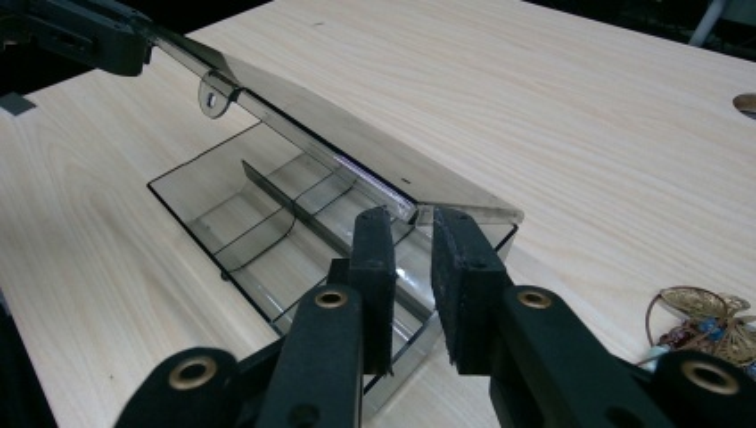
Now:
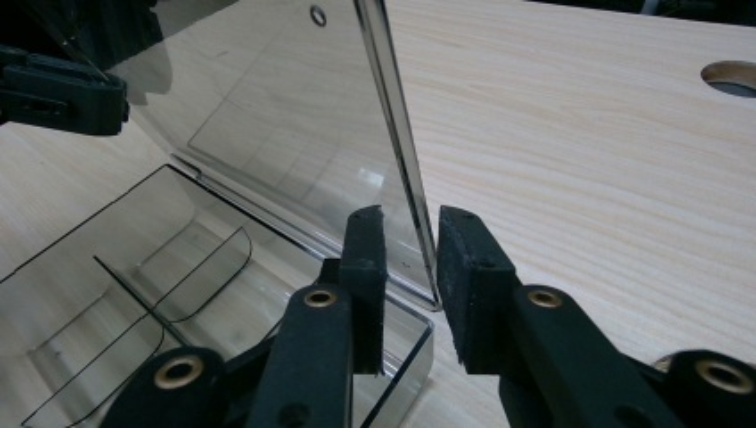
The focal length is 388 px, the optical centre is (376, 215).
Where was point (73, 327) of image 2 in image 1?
[217, 212]
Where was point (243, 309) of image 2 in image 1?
[352, 217]
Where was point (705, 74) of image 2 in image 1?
[736, 101]
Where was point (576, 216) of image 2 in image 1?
[615, 190]
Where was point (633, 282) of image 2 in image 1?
[654, 240]
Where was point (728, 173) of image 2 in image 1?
[741, 177]
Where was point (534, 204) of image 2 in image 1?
[582, 177]
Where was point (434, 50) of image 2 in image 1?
[505, 49]
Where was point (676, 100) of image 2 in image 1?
[708, 118]
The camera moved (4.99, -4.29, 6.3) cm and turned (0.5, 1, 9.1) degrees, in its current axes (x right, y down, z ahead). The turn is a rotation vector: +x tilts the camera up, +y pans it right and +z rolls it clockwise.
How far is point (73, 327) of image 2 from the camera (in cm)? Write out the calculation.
Match in image 1: (217, 212)
Lens distortion: small
Without the rotation = (217, 212) rotated by (-0.5, -1, -9.1) degrees = (211, 241)
Shift in x = 211 - 73 = 138 px
Pixels from centre = 211 - 376 = -165 px
Depth = (focal length × move right - pixels from centre × move ahead) / shift = (388 × 4.99 - (-165) × 6.3) / 138 = (1936.12 - (-1039.5)) / 138 = 2975.62 / 138 = 21.6 cm
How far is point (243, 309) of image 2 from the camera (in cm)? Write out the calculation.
Match in image 1: (352, 217)
Lens distortion: small
Without the rotation = (352, 217) rotated by (-0.5, -1, -9.1) degrees = (346, 225)
Shift in x = 346 - 243 = 103 px
Pixels from centre = 346 - 376 = -30 px
Depth = (focal length × move right - pixels from centre × move ahead) / shift = (388 × 4.99 - (-30) × 6.3) / 103 = (1936.12 - (-189)) / 103 = 2125.12 / 103 = 20.6 cm
